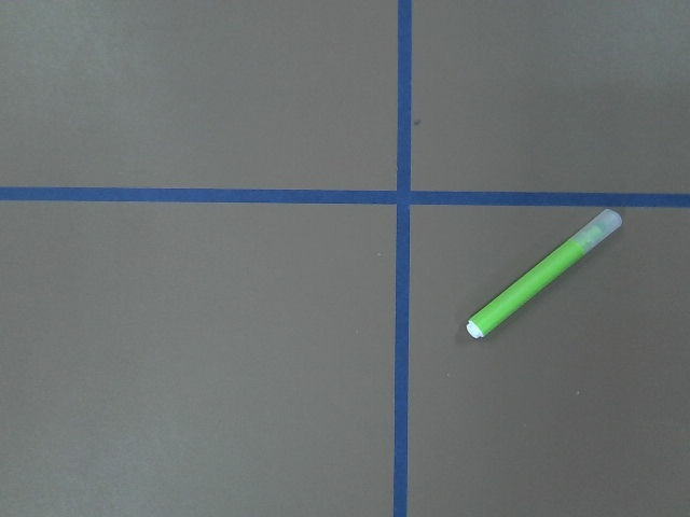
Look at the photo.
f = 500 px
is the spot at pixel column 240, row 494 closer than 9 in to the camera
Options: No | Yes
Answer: No
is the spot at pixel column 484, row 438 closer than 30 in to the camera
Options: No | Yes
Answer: Yes
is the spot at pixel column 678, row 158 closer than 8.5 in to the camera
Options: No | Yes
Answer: No
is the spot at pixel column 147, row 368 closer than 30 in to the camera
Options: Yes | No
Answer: Yes
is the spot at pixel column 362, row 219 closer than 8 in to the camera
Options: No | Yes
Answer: No
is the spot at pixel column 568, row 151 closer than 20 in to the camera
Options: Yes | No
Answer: Yes
